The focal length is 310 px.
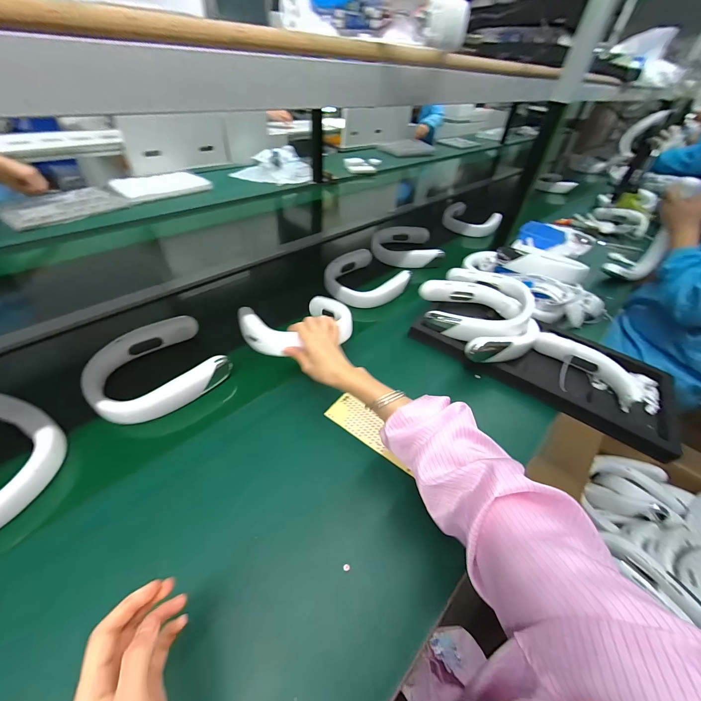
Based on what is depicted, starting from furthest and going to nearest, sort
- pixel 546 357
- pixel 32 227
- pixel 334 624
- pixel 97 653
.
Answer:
1. pixel 32 227
2. pixel 546 357
3. pixel 334 624
4. pixel 97 653

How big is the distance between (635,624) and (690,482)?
121.5 centimetres

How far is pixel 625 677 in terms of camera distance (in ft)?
0.53

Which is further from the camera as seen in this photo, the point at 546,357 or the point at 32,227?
the point at 32,227

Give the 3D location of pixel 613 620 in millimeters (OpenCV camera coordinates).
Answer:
(158, 162, 185)

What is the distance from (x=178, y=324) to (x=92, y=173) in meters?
1.85

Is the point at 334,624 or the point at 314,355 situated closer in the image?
the point at 334,624

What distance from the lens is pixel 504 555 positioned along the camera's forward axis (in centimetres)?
25.4

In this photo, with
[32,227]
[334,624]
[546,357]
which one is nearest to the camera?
[334,624]

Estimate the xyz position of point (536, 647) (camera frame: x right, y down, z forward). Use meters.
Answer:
(0.119, 0.190, 0.198)

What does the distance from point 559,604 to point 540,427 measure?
411mm

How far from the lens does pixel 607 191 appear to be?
1321 millimetres

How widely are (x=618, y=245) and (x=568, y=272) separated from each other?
63.9cm

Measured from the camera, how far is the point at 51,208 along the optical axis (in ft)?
3.23

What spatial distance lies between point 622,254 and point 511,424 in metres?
1.02

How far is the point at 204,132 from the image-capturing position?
1348 millimetres

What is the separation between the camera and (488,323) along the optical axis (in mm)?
608

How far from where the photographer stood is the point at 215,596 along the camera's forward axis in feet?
1.14

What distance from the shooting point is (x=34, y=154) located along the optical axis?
114.4cm

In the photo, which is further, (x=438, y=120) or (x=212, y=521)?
(x=438, y=120)

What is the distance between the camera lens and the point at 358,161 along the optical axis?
1582 mm

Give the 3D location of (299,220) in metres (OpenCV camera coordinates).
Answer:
(-0.352, -0.886, 2.107)

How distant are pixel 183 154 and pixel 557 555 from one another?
1.74m
